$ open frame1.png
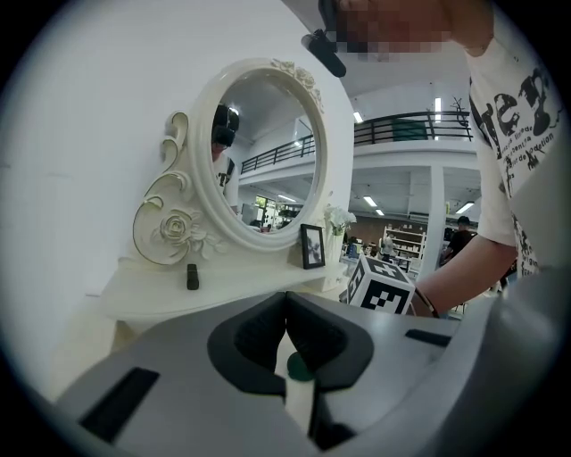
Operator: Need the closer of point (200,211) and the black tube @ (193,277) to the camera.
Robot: black tube @ (193,277)
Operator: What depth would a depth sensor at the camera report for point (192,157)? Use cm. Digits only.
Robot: 22.5
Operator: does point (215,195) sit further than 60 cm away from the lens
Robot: No
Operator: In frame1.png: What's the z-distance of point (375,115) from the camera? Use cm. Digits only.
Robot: 279.1
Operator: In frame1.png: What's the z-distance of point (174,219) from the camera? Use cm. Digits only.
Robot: 21.7
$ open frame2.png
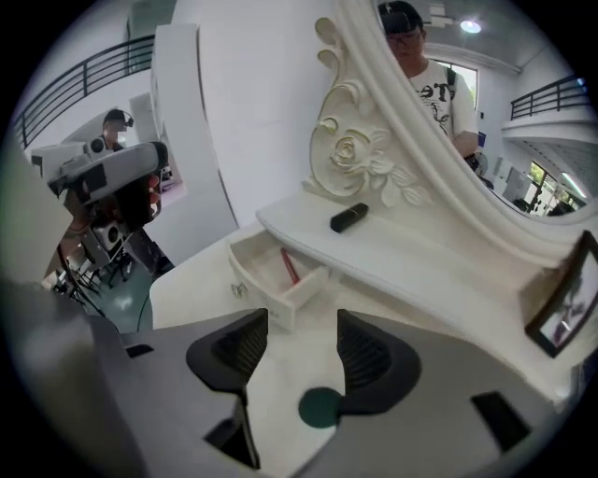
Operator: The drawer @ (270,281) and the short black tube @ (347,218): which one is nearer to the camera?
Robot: short black tube
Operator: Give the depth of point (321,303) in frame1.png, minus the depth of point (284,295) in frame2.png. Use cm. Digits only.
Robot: -7.4
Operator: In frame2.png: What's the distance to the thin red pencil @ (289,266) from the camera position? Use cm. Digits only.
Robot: 27.0
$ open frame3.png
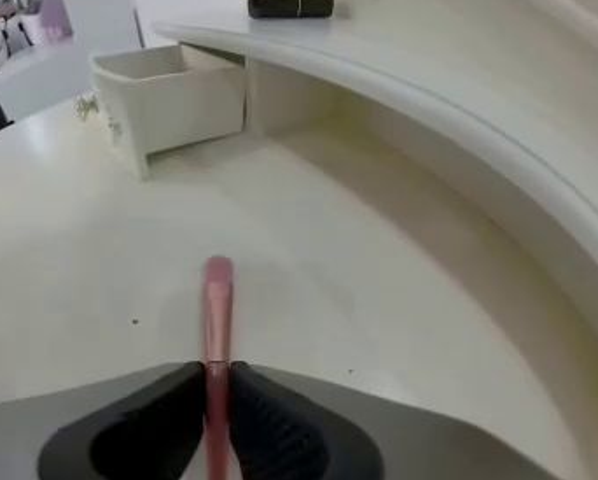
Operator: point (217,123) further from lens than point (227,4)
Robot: No
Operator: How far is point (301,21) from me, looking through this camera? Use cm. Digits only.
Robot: 17.9
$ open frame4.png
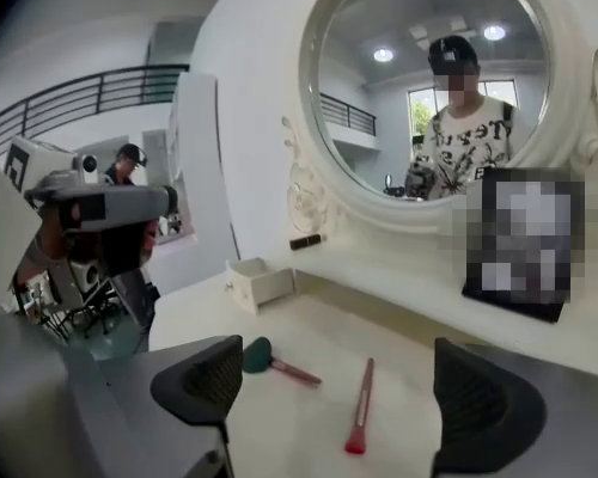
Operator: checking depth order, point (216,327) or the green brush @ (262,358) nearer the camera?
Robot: green brush @ (262,358)
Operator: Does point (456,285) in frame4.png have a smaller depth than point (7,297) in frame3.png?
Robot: No
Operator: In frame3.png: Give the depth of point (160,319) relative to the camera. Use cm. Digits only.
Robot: 11.7
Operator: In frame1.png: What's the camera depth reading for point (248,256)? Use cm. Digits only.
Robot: 36.6
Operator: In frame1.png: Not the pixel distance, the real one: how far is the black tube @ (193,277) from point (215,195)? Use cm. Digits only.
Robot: 17.3
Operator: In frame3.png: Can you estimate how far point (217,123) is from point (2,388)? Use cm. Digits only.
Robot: 24.0
